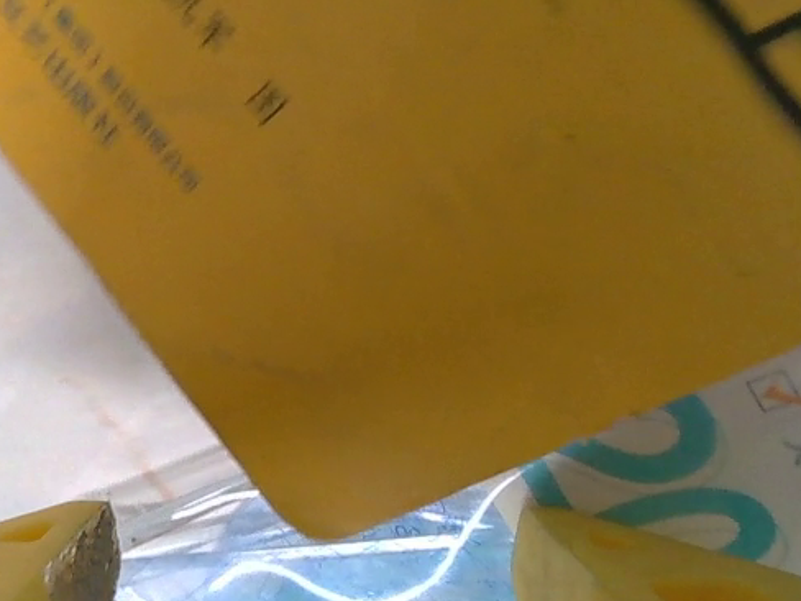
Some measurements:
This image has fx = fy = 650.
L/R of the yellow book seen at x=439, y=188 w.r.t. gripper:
right
